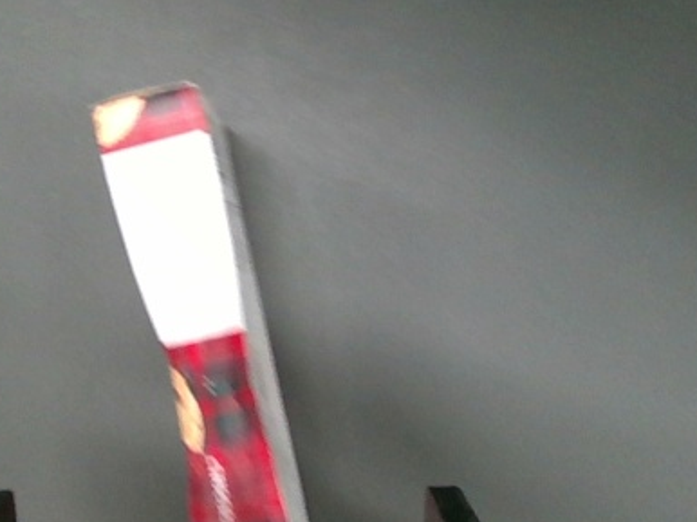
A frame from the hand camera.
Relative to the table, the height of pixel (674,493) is zero centimetres.
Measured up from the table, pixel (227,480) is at nine centimetres.
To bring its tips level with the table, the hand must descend eighteen centimetres.
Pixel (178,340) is nine centimetres above the table.
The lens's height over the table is thirty-four centimetres.
